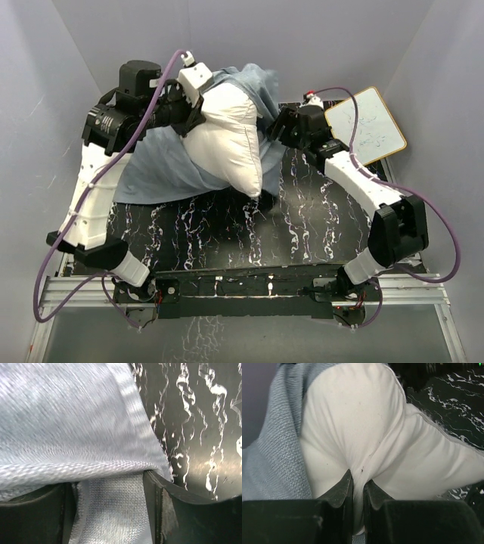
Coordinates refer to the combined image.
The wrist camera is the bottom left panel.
Q1. Compare the depth of point (228,472) and point (198,397); which is closer to the camera? Reply in plain English.
A1. Should be point (228,472).

Q2. How far off is point (182,458) from whoever took this picture (centimeters)? Reply in plain English.
A2. 31.2 centimetres.

Q3. Depth estimate for point (222,413), please. Give it in centimeters. Reply in plain English.
A3. 28.5 centimetres or so.

